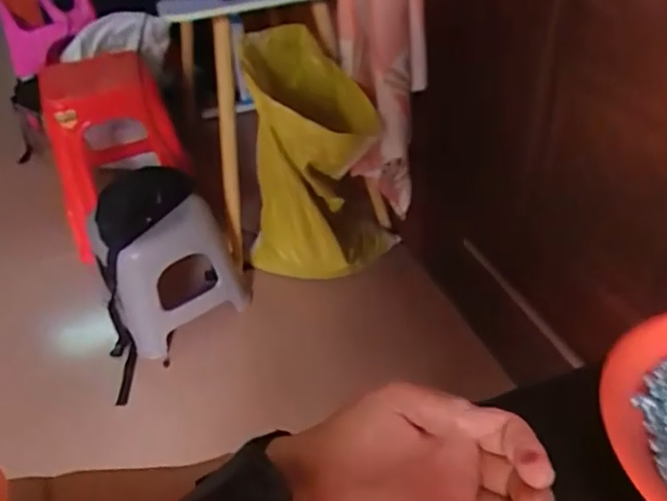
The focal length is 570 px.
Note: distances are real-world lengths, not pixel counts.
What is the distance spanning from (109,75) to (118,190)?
502 mm

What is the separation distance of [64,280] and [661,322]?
2049 mm

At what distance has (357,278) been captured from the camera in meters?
1.624

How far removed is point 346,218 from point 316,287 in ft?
0.798

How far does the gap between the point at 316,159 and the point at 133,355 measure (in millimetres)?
664

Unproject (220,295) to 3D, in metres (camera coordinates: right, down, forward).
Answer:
(-0.280, 0.111, 1.430)

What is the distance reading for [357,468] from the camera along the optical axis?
29.0 cm

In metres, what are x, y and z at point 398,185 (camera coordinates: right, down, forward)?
(0.159, -0.158, 1.394)

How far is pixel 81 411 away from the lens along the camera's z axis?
6.447ft

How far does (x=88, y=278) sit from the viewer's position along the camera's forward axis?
2.044 meters

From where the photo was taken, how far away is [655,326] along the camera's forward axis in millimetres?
395

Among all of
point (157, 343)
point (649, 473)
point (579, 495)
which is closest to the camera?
point (649, 473)

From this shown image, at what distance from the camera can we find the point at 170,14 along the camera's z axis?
1.167m

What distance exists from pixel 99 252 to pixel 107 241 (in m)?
0.052

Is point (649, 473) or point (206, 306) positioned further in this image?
point (206, 306)

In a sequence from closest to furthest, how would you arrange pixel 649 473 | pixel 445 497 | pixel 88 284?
pixel 445 497
pixel 649 473
pixel 88 284

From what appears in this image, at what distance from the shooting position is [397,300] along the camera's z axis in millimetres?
1617

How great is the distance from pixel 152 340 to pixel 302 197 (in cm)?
49.3

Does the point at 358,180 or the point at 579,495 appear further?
the point at 358,180

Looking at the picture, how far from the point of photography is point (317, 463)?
29.1 cm

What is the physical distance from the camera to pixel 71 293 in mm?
2051

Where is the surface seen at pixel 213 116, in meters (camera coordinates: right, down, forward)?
(-0.455, -0.508, 2.177)

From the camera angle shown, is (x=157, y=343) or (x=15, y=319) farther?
(x=15, y=319)
